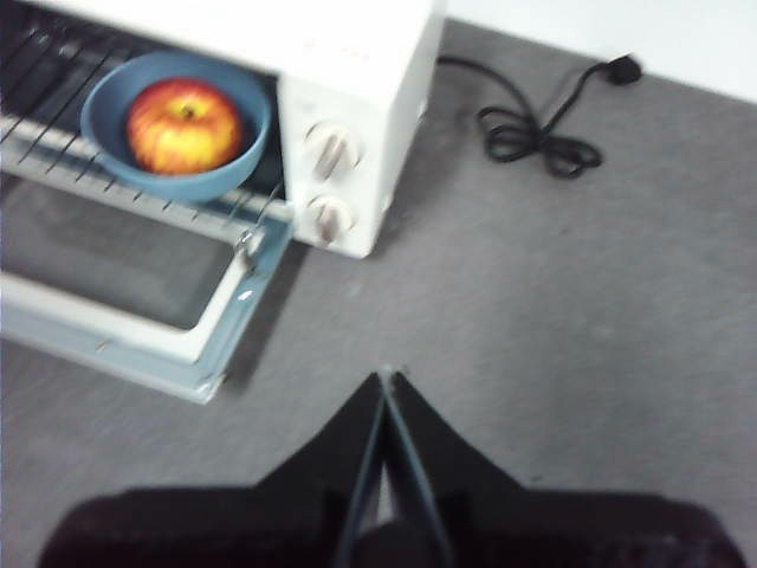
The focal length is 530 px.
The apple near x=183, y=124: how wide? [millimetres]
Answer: 77 millimetres, roughly.
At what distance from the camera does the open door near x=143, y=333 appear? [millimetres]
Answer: I'd estimate 395 millimetres.
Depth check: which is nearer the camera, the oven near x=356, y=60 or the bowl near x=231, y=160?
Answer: The oven.
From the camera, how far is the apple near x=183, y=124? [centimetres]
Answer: I'd estimate 35.7 centimetres.
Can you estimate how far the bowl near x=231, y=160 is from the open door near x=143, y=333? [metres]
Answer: roughly 0.143 metres
